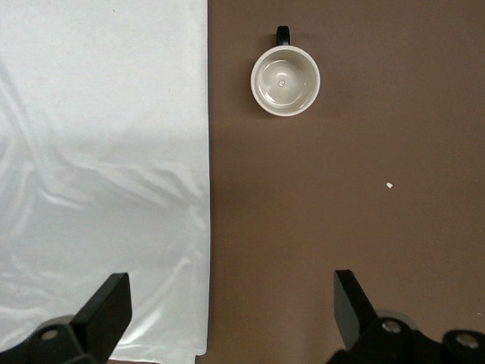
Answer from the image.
What lateral offset separates the black loop handle at pixel (283, 32) from the gripper's fingertips? Right by 5.4 cm
Lateral shift needed to align the end effector with the mug at pixel (285, 78)? Right by 6.0 cm
How far in front of the end effector tip, along its axis, is the mug at pixel (285, 78)? 40.4 cm
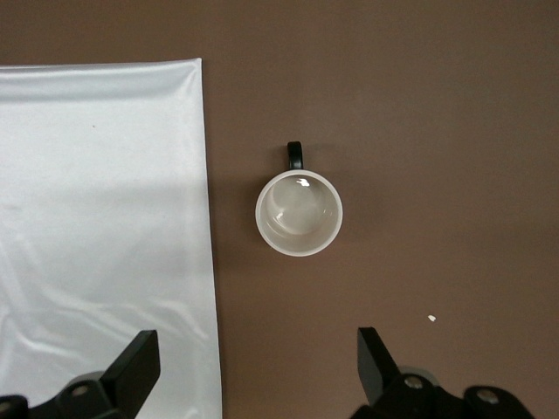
What lateral offset separates the black loop handle at pixel (293, 147) from the gripper's fingertips? Right by 2.8 cm
Lateral shift needed to align the end effector with the mug at pixel (300, 214)? Right by 3.8 cm
How far in front of the end effector tip, along its axis, is the black loop handle at pixel (293, 147)? 26.0 cm
